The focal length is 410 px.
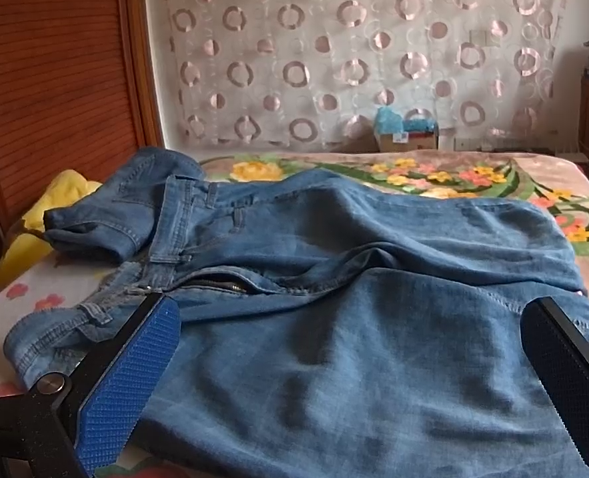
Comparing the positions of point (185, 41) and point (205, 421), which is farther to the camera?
point (185, 41)

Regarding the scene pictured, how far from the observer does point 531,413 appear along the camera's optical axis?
24.1 cm

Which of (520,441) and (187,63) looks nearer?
(520,441)

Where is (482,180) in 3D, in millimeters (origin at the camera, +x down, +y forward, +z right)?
(-189, 1281, 635)

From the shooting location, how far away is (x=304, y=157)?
65.73 inches

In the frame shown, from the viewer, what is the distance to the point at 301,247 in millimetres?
473

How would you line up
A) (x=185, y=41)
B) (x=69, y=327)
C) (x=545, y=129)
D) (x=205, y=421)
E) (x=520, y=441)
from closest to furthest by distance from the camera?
(x=520, y=441), (x=205, y=421), (x=69, y=327), (x=545, y=129), (x=185, y=41)

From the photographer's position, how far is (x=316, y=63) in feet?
6.87

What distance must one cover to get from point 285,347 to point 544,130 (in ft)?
7.28

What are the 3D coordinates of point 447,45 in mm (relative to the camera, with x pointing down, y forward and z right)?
(-1013, 1878, 795)

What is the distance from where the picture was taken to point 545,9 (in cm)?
160.7

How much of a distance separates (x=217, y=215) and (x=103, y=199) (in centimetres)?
19.9

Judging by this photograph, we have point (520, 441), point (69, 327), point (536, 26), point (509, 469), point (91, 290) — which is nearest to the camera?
point (509, 469)

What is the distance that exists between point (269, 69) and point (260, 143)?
1.455 ft

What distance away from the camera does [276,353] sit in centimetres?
33.1

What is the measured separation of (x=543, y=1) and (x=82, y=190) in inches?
87.81

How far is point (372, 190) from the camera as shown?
58.7cm

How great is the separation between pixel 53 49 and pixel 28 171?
1.191 feet

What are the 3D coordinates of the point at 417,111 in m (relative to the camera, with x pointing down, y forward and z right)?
(-0.697, 2.101, 0.667)

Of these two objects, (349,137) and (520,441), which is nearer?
(520,441)

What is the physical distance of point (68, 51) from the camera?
1029mm

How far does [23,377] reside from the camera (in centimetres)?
30.7

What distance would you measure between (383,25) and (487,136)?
0.84 m
